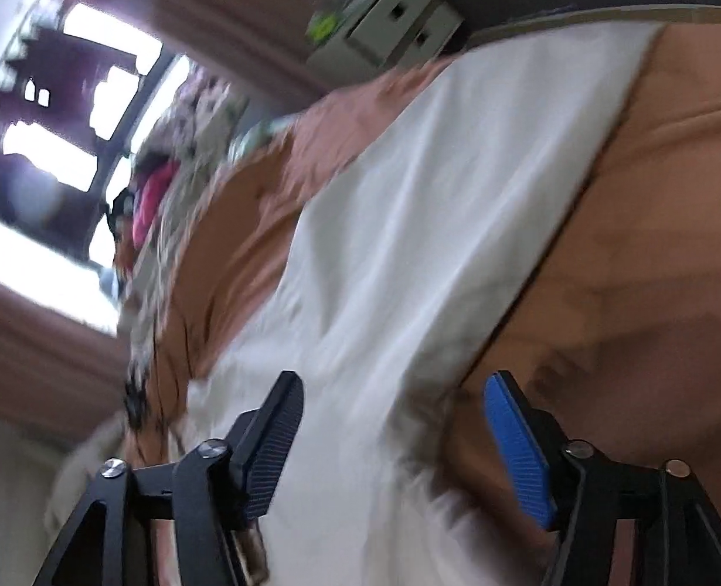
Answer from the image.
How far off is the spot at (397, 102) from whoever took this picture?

Around 345 millimeters.

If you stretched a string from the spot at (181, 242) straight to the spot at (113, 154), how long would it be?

Somewhere around 1665 millimeters.

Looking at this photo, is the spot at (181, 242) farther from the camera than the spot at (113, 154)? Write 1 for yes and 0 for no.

0

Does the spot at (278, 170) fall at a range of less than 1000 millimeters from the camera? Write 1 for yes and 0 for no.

1

